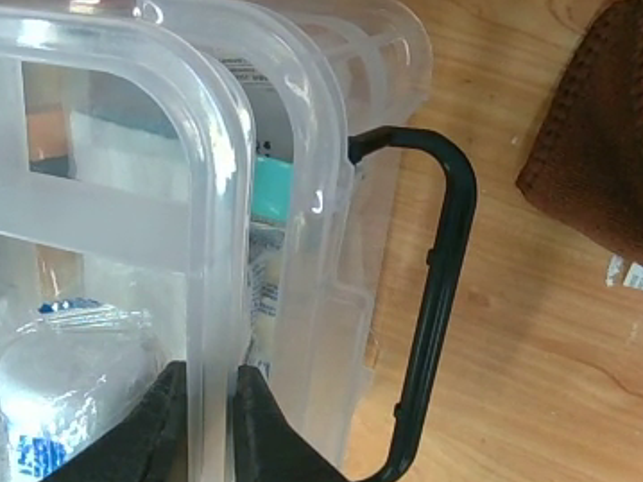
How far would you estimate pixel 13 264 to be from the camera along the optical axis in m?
0.152

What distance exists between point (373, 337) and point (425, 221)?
5.2 centimetres

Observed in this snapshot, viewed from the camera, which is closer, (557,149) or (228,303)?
(228,303)

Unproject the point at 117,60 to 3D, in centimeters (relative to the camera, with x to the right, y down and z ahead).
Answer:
(-3.4, -3.0, 11.6)

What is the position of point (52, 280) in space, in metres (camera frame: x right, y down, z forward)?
(-0.062, 0.009, 0.155)

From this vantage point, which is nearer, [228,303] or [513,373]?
[228,303]

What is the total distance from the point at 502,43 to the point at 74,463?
0.607 ft

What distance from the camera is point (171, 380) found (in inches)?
5.07

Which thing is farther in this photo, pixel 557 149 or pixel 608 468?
pixel 608 468

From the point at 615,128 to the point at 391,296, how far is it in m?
0.094

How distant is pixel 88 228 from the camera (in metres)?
0.135

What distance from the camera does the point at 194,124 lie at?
0.357 ft

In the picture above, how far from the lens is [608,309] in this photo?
24.1 cm

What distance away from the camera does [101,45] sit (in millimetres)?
118

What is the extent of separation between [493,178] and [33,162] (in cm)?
15.1

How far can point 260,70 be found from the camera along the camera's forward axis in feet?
0.386

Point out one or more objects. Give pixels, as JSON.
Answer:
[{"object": "clear divided tray", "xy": [197, 133]}]

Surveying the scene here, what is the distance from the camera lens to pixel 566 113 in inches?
8.55
